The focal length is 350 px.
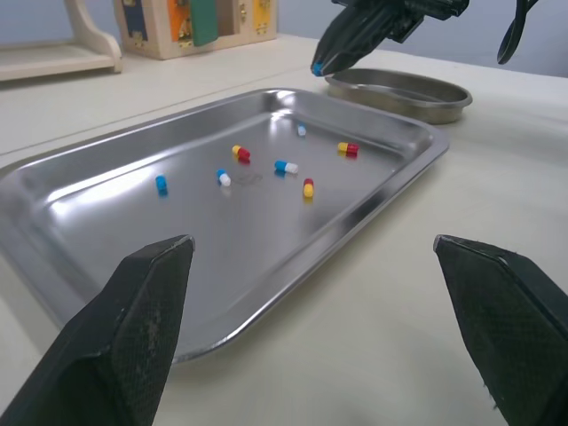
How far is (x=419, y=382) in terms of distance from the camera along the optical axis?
136 millimetres

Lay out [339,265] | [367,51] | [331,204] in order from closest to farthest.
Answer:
[339,265], [331,204], [367,51]

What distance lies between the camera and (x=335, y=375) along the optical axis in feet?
0.45

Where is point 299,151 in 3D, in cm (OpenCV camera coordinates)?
(1.1, -5.4, 31.4)

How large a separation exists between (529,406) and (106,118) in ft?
1.31

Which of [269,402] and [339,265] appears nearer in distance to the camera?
[269,402]

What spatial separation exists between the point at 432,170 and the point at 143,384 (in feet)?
0.89

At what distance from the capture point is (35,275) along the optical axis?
14.7 cm

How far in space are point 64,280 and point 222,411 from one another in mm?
91

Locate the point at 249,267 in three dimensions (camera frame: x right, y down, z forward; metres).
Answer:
(-0.020, 0.030, 0.187)

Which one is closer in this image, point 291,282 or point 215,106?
point 291,282

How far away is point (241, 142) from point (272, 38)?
0.53 meters

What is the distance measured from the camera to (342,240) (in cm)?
17.8

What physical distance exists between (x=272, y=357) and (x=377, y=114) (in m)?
0.26

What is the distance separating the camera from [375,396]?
5.17 inches

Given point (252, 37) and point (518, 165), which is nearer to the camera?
point (518, 165)

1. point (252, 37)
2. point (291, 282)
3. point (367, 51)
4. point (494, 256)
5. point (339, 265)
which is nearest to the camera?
point (494, 256)

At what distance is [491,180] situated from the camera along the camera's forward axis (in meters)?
0.27

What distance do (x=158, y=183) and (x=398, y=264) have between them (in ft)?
0.57

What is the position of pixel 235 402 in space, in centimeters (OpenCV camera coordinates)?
(-1.9, 6.9, 12.6)

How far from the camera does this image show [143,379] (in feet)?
0.22

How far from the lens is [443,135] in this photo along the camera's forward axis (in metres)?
0.29

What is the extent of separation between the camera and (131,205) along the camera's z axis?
0.769 ft
